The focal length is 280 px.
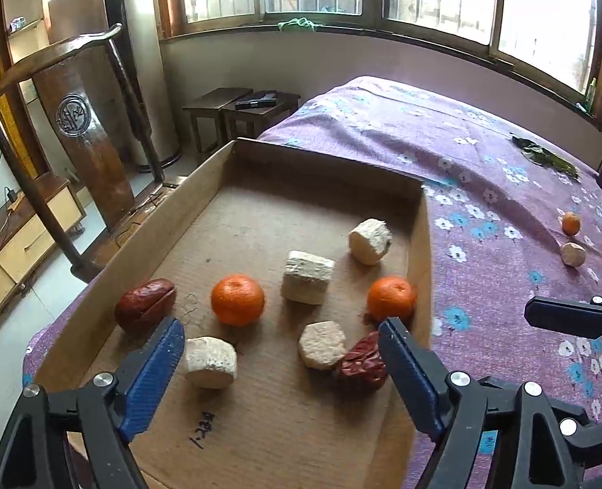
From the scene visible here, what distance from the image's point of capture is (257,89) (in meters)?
1.46

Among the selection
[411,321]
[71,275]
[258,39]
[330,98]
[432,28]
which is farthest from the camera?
[258,39]

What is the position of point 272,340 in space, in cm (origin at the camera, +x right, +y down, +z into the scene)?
(-1.8, 6.2, 17.5)

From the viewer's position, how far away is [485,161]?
0.38 meters

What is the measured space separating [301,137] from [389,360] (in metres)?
0.34

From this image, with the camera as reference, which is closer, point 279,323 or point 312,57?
point 279,323

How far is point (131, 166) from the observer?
1740mm

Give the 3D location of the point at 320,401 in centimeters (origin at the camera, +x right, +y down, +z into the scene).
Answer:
(1.3, 9.3, 14.9)

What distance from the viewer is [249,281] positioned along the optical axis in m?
0.18

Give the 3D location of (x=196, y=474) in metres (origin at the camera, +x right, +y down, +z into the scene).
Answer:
(-0.056, 0.130, 0.111)

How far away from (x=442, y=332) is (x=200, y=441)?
0.18 meters

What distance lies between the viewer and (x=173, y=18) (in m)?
1.28

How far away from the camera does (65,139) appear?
434 mm

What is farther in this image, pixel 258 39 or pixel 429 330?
pixel 258 39

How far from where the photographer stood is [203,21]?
1351 millimetres

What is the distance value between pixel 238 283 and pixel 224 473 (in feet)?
0.39

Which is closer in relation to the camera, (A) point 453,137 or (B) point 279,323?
(B) point 279,323

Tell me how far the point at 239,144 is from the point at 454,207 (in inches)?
10.01

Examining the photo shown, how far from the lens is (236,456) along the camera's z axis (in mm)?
122

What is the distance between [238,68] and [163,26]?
69.1 cm

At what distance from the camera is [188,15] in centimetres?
135.5

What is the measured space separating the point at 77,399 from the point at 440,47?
4.764 ft

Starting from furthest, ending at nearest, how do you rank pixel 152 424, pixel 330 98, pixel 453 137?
pixel 330 98 > pixel 453 137 > pixel 152 424
